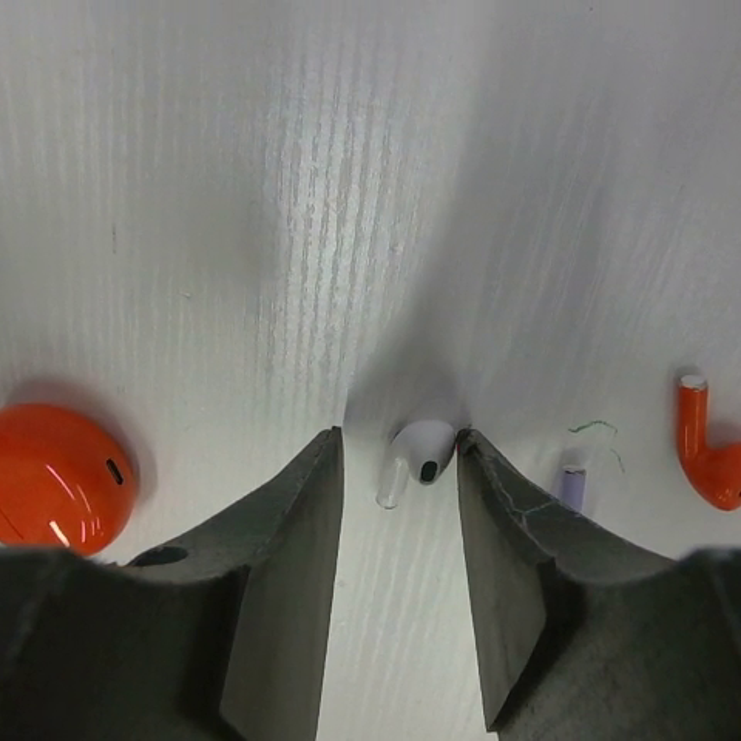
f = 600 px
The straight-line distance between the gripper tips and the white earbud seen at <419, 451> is 0.2 in.
